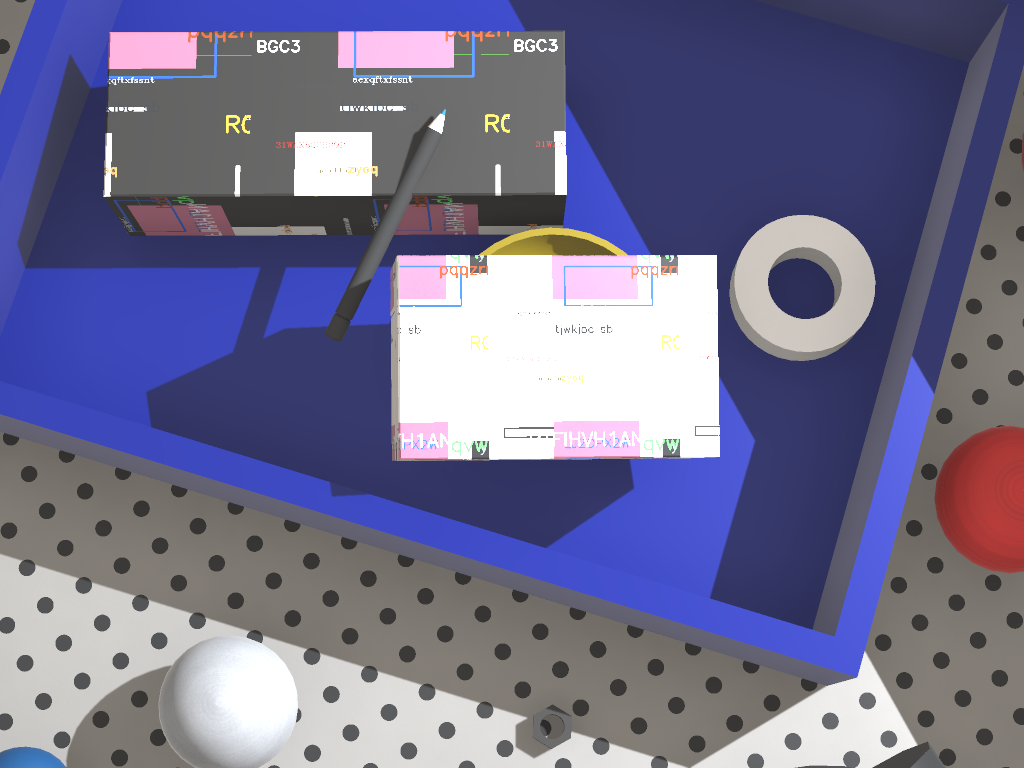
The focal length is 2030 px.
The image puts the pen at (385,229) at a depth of eight hundred thirty-seven millimetres.
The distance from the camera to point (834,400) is eight hundred eighty-seven millimetres.
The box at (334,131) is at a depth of eight hundred forty-three millimetres.
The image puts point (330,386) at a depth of eight hundred eighty-seven millimetres.
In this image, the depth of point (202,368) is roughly eight hundred eighty-eight millimetres.
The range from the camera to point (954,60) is nine hundred seventeen millimetres.
